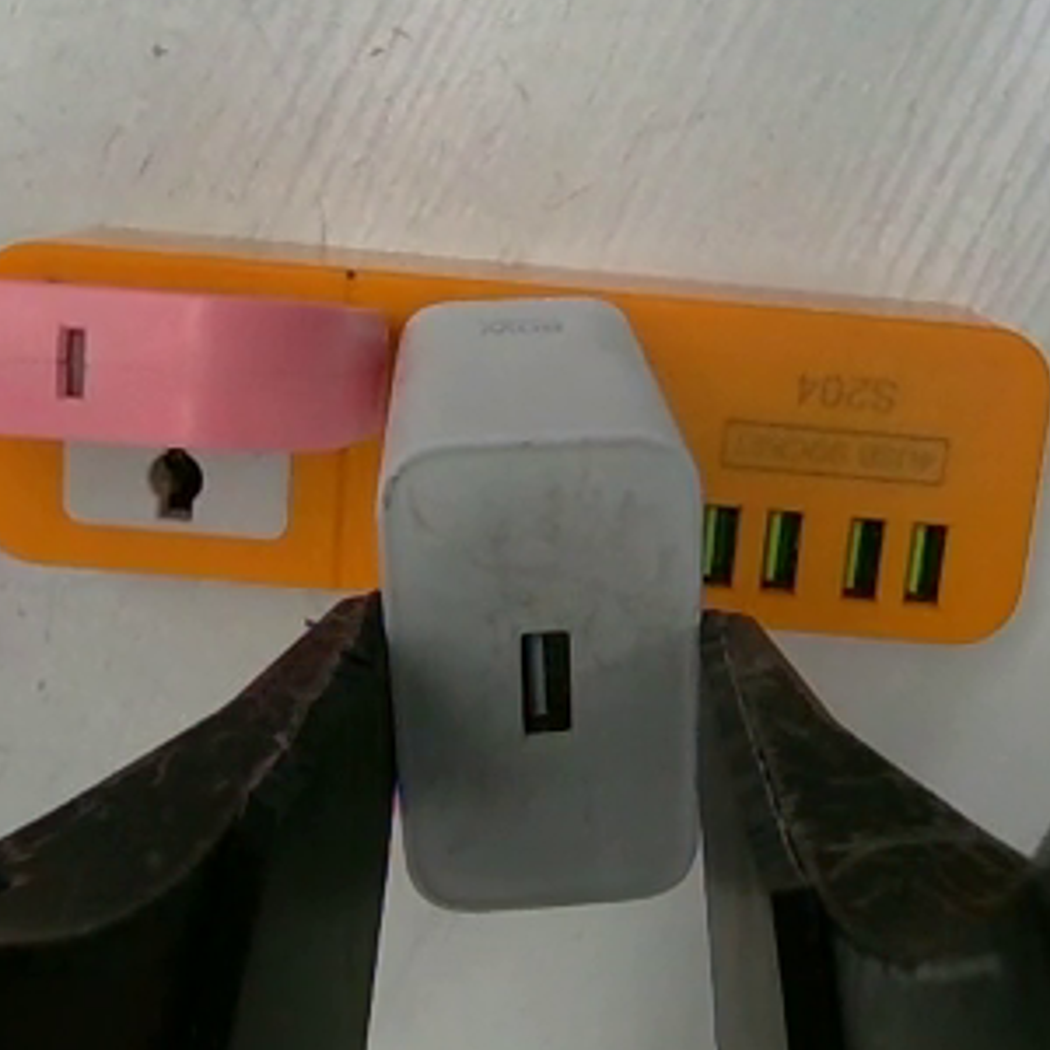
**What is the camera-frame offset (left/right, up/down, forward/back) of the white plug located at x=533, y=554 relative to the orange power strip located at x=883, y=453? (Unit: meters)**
0.048 m to the left, 0.012 m down, 0.068 m back

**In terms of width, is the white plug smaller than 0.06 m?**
Yes

